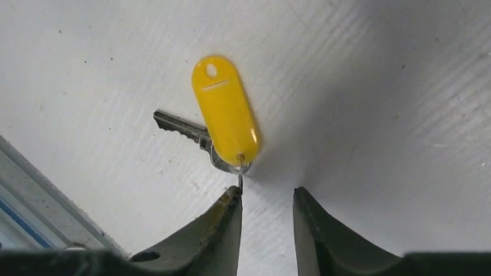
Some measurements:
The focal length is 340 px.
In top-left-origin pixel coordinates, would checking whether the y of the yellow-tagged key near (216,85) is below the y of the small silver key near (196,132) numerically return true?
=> Yes.
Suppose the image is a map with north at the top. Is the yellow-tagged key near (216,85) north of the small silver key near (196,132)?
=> Yes.
